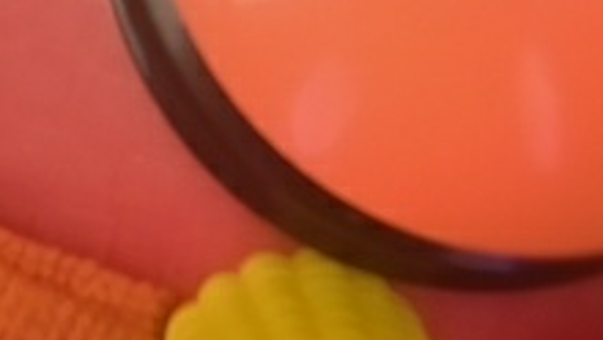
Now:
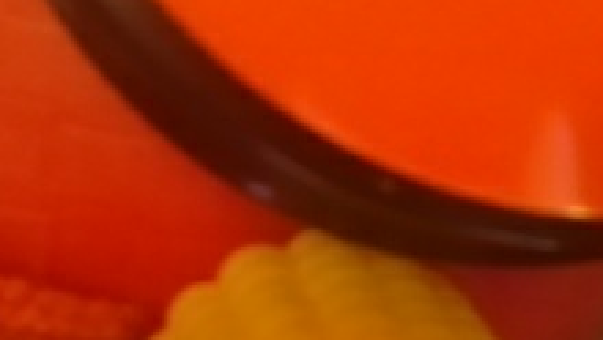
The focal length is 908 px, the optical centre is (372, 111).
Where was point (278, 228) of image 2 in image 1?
[285, 244]
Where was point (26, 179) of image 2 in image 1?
[100, 190]
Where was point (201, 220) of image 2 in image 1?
[226, 232]
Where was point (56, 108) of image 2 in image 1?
[128, 141]
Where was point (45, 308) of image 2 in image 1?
[105, 284]
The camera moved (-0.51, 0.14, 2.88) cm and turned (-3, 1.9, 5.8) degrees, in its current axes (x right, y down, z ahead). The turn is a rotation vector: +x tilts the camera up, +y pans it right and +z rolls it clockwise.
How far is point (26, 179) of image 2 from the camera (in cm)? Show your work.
Match in image 1: (100, 190)
Lens distortion: small
Corrected for the turn = (100, 190) rotated by (3, -1.9, -5.8) degrees = (75, 172)
Shift in x = 75 - 26 = 49 px
Pixels from centre = 75 - 372 = -297 px
Depth = (focal length * move right - pixels from centre * move ahead) / shift = (908 * (-0.51) - (-297) * 2.88) / 49 = (-463.08 - (-855.36)) / 49 = 392.28 / 49 = 8.0 cm
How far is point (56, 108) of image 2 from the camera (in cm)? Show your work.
Match in image 1: (128, 141)
Lens distortion: small
Corrected for the turn = (128, 141) rotated by (3, -1.9, -5.8) degrees = (98, 120)
Shift in x = 98 - 56 = 42 px
Pixels from centre = 98 - 372 = -274 px
Depth = (focal length * move right - pixels from centre * move ahead) / shift = (908 * (-0.51) - (-274) * 2.88) / 42 = (-463.08 - (-789.12)) / 42 = 326.04 / 42 = 7.8 cm
